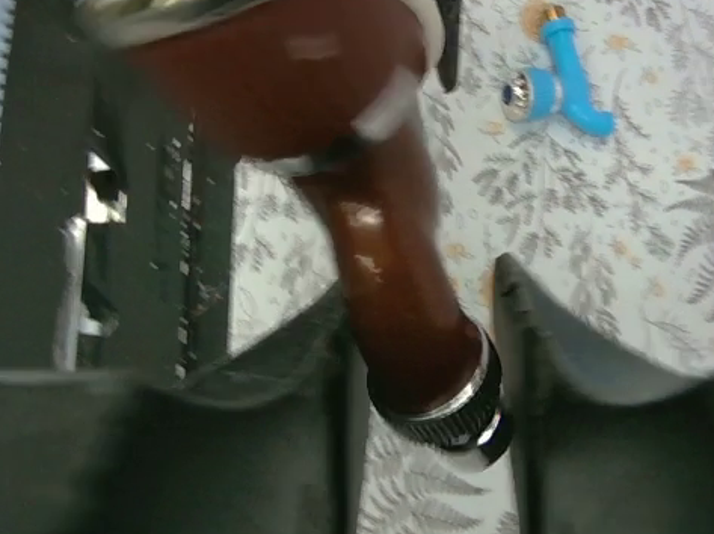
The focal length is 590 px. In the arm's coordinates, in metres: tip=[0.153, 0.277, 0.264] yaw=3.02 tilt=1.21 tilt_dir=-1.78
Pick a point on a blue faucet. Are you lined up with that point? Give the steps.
Blue faucet: pixel (535, 95)
Where the gripper would land if lowered straight down: (347, 341)
Gap right in the image ≈ 0.122 m
Gap up in the image ≈ 0.167 m
Image right, in the arm's axes = (cos(yaw), sin(yaw)) = (cos(3.02), sin(3.02)) = (-0.993, 0.121)
Image up, in the arm's axes = (-sin(yaw), cos(yaw)) = (-0.121, -0.993)
Move = gap right * image right + gap up * image up = 0.122 * (-0.993, 0.121) + 0.167 * (-0.121, -0.993) = (-0.141, -0.151) m
Target = tip + move = (0.153, 0.277) + (-0.141, -0.151) = (0.012, 0.126) m
Length of the move = sqrt((-0.141)^2 + (-0.151)^2) = 0.207 m
Lined up (within 0.02 m)? 0.207 >= 0.02, so no
